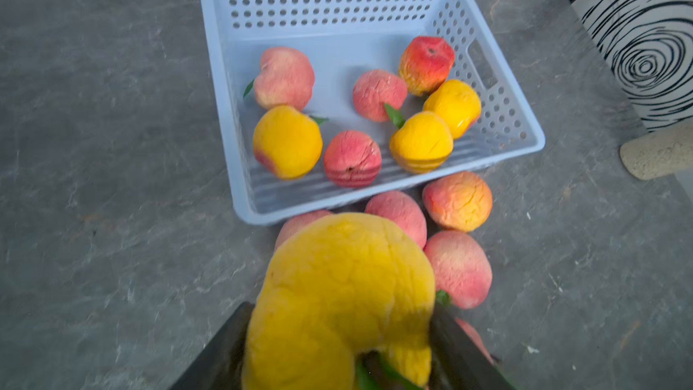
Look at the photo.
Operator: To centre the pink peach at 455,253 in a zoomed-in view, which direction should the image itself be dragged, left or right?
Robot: left
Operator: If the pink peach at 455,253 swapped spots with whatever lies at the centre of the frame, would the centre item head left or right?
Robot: right
